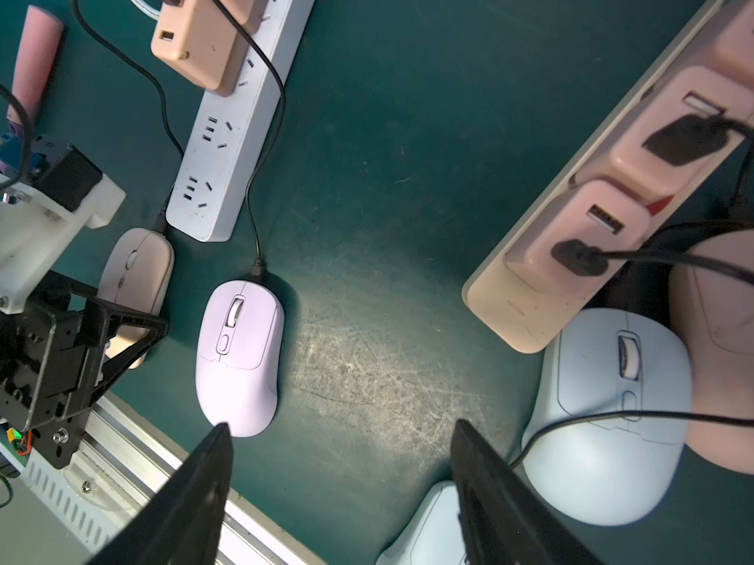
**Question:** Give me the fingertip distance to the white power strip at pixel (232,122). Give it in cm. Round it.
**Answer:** 21 centimeters

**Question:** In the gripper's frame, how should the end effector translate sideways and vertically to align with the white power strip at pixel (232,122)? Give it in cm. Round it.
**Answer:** left 8 centimeters; up 7 centimeters

